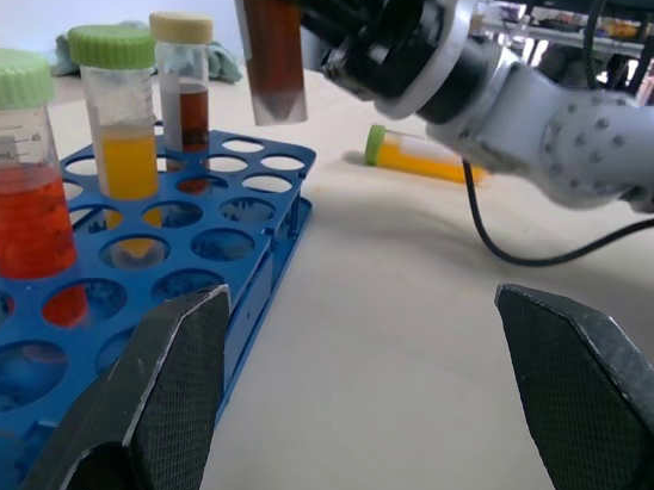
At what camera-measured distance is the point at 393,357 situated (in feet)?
0.719

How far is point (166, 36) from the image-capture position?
0.251 meters

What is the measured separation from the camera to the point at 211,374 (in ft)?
0.289

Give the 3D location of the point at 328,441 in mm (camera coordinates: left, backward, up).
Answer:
(-1, -175, -75)

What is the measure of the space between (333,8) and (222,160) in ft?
0.415

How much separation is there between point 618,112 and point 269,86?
18.0cm

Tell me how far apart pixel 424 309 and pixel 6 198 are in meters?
0.195

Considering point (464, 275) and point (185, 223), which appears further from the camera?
point (464, 275)

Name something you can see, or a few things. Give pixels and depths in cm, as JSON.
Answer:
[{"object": "brown tube", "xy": [183, 92], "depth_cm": 27.1}]

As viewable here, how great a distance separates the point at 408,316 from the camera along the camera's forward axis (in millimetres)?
247

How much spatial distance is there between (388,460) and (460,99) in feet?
0.605

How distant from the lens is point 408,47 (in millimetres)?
229

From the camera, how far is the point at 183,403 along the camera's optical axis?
0.072 metres

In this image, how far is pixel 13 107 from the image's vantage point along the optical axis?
0.141 metres

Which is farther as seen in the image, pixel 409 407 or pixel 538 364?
pixel 409 407

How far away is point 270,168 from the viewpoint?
0.280 m

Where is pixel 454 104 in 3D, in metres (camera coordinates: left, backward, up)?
(-0.068, -0.254, 0.075)

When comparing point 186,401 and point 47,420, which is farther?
point 47,420
